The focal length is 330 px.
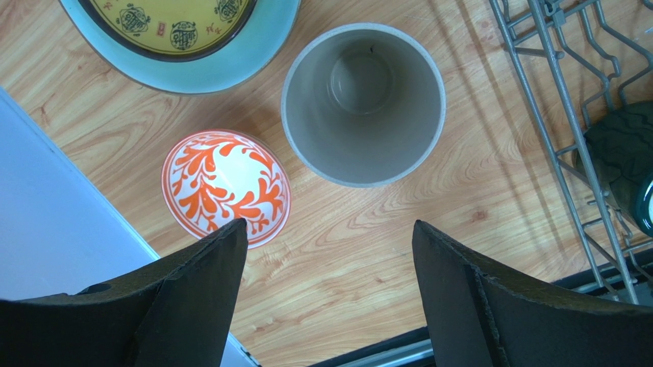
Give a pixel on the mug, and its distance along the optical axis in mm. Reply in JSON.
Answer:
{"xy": [624, 149], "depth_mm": 261}

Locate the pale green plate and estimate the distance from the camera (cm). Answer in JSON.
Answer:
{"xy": [230, 67], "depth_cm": 25.8}

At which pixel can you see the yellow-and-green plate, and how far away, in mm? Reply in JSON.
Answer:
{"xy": [183, 30], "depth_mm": 259}

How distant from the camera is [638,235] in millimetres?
329

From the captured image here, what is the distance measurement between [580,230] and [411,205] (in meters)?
0.17

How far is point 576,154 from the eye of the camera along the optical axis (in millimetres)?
301

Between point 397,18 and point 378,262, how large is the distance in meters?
0.24

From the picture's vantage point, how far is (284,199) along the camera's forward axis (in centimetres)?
29.3

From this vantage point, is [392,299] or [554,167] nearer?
[554,167]

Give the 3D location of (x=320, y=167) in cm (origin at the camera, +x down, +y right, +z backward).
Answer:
(-1.1, -0.6, -19.4)

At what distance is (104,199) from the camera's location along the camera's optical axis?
0.37 metres

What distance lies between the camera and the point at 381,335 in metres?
0.42

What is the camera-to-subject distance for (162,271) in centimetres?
8.6

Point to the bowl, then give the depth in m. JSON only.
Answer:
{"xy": [226, 187], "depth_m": 0.331}

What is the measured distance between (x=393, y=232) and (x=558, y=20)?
23.3 cm

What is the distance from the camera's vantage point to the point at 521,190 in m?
0.32

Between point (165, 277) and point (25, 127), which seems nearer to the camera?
point (165, 277)

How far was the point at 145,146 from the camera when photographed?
1.111ft

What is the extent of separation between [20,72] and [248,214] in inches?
10.15

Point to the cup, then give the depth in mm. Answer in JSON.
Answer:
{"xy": [363, 100], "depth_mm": 298}

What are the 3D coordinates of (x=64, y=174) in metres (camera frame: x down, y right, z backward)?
(-0.015, -0.328, -0.403)

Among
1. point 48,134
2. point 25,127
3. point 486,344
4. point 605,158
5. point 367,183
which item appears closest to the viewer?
point 486,344
